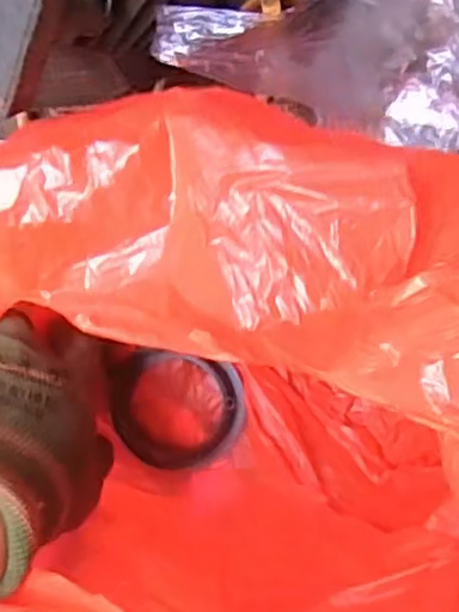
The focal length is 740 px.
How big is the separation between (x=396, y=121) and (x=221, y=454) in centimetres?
21.0

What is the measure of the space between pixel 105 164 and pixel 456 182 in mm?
123

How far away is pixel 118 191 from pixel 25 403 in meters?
0.098

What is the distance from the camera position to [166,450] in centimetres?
42.9

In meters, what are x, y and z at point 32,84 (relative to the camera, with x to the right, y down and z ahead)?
(-0.078, -0.088, 0.292)

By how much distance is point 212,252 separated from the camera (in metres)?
0.264

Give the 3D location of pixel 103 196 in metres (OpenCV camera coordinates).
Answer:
(-0.048, -0.041, 0.277)

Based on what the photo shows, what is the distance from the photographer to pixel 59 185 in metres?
0.277

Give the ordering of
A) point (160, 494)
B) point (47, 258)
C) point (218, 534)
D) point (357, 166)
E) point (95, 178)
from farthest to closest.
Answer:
point (160, 494) → point (218, 534) → point (47, 258) → point (95, 178) → point (357, 166)

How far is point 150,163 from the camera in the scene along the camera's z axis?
0.895 feet

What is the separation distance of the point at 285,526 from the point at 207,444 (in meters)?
0.077

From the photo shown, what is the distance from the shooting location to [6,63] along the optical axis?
0.918ft

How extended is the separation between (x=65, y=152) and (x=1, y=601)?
17.1cm

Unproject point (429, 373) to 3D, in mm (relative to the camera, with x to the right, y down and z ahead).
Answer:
(51, 18, 193)

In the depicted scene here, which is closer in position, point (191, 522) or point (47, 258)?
point (47, 258)

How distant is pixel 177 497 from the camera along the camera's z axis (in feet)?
1.357

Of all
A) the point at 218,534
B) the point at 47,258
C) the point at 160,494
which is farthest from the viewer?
the point at 160,494

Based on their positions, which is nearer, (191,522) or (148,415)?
(191,522)

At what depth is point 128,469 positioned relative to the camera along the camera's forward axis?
421 millimetres

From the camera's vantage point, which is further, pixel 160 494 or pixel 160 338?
pixel 160 494

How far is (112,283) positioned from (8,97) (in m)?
0.083

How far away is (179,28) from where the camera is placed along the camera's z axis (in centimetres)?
32.8

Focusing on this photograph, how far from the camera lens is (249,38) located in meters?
0.333
